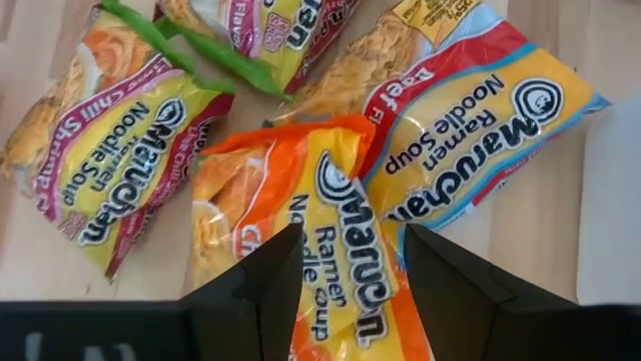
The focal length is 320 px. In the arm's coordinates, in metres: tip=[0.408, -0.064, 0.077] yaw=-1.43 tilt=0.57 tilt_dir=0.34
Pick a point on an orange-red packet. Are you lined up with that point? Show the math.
Orange-red packet: at (331, 231)
Where the gripper would land: (355, 241)
Offset right in the image ≈ -0.010 m
Offset up in the image ≈ 0.005 m
Image right, in the arm's axes = (cos(yaw), sin(yaw)) = (cos(-1.43), sin(-1.43)) = (0.140, -0.990)
Image up, in the arm's axes = (-sin(yaw), cos(yaw)) = (0.990, 0.140)
Move = offset right × image right + offset up × image up = -0.010 × (0.140, -0.990) + 0.005 × (0.990, 0.140) = (0.004, 0.011) m
Target = tip + move = (0.408, -0.064) + (0.004, 0.011) = (0.412, -0.053) m
Length of the move = √(0.004² + 0.011²) = 0.012 m
Lined up (within 0.02 m)? 0.012 < 0.02, so yes
